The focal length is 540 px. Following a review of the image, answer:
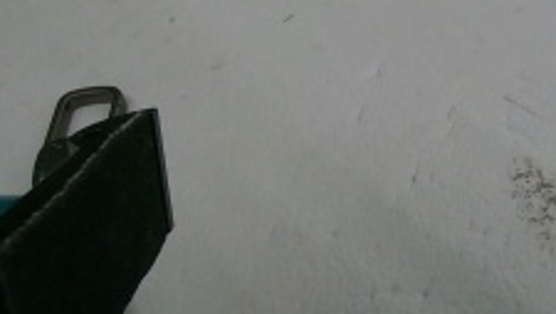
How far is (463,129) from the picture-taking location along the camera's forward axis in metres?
0.160

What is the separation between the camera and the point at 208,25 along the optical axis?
0.201 m

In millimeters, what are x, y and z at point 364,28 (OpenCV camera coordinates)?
(31, -47, 190)

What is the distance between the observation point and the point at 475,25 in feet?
0.598

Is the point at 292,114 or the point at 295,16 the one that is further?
the point at 295,16

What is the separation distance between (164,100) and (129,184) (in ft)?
0.346

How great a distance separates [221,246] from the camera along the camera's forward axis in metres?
0.153

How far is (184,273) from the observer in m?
0.151

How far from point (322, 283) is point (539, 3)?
129mm

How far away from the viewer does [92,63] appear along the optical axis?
0.199 m

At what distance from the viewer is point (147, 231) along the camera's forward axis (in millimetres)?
88

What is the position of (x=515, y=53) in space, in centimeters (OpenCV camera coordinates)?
(8.1, -3.5, 17.3)

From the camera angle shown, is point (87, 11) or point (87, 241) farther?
point (87, 11)

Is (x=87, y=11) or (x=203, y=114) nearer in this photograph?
(x=203, y=114)

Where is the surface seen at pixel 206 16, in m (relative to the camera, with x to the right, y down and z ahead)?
(-0.026, -0.053, 0.204)

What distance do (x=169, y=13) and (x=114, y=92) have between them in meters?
0.042

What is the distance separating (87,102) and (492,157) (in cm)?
13.2

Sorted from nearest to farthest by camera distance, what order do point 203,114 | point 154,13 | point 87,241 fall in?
1. point 87,241
2. point 203,114
3. point 154,13

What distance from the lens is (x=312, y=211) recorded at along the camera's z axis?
15.4 cm

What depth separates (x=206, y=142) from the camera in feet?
0.567

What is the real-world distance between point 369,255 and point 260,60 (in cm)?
8.0

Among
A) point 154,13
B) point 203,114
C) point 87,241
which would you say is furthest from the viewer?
point 154,13

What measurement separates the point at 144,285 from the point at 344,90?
3.26 inches
